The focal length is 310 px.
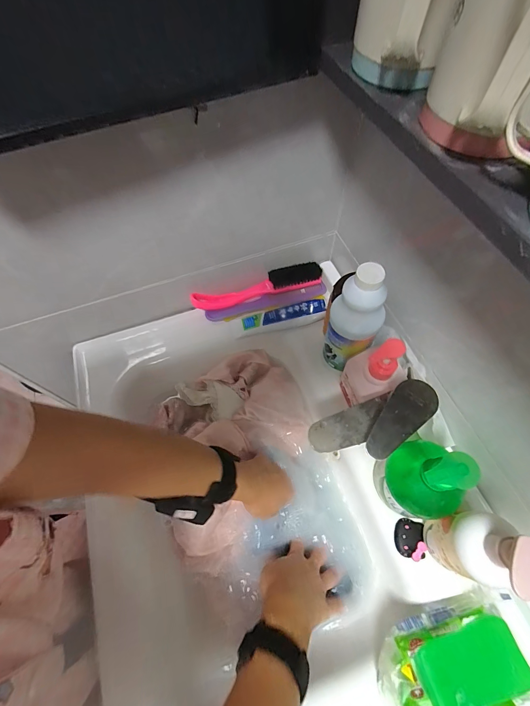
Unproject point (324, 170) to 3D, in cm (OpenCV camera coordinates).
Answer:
(7.6, -23.4, 40.0)

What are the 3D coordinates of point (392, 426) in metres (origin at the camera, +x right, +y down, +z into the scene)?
(0.126, 0.073, 0.309)

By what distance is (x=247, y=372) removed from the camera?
543 mm

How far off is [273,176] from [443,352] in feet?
1.00

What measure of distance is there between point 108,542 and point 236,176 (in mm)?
470

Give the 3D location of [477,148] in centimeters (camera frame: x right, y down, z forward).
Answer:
(12.5, -12.1, 18.4)

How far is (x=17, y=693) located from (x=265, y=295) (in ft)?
1.63

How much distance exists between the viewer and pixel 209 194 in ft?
1.22

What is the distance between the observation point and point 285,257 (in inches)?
20.56

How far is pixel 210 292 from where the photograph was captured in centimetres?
52.9

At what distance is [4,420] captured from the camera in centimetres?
19.5

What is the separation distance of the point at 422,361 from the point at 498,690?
33.2cm

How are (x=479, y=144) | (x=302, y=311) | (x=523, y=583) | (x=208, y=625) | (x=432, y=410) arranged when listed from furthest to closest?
(x=302, y=311) > (x=208, y=625) > (x=432, y=410) > (x=523, y=583) > (x=479, y=144)

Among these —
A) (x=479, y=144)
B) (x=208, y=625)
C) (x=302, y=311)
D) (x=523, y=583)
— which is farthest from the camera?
(x=302, y=311)

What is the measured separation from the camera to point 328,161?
1.280 ft

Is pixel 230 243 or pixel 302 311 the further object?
pixel 302 311

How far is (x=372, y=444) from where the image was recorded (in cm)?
30.1

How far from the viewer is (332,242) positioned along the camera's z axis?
530 mm

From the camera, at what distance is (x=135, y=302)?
19.37 inches

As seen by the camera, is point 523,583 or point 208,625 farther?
point 208,625

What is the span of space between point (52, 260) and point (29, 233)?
41 mm

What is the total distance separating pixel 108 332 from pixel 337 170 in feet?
1.41
